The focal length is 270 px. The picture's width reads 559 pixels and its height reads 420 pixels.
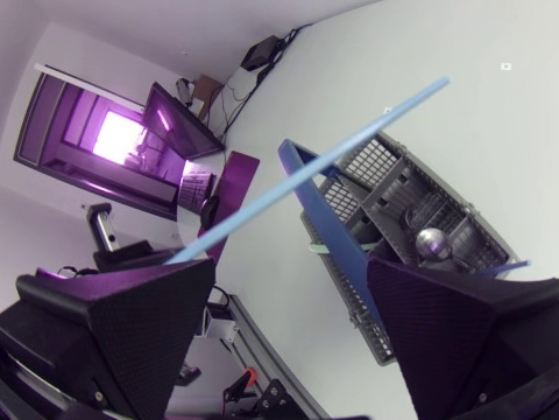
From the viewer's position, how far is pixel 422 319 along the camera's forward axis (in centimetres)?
6.4

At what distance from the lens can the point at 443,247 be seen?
0.19 metres

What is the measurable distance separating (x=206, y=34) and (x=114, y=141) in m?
3.33

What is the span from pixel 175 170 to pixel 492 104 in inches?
190.93

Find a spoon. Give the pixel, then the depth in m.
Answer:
(433, 243), 0.189 m

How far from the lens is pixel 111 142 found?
3602mm

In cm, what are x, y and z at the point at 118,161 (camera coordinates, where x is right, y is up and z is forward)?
(-268.6, 76.1, 375.7)

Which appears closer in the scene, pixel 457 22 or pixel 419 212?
pixel 419 212

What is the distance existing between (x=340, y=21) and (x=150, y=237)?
2877 mm

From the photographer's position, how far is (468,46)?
0.30m

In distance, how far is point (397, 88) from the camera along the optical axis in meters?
0.41

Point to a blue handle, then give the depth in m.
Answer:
[323, 204], 0.174 m

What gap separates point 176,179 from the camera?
459.2 centimetres

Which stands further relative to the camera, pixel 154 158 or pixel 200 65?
pixel 154 158

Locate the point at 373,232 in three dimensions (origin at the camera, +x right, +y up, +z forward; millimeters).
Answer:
(114, -29, 309)

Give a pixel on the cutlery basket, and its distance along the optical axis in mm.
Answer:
[422, 200], 287 mm

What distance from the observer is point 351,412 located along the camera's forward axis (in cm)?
30.4

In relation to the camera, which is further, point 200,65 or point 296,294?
point 200,65

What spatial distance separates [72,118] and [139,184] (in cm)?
169.7

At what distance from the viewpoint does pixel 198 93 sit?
6.909ft
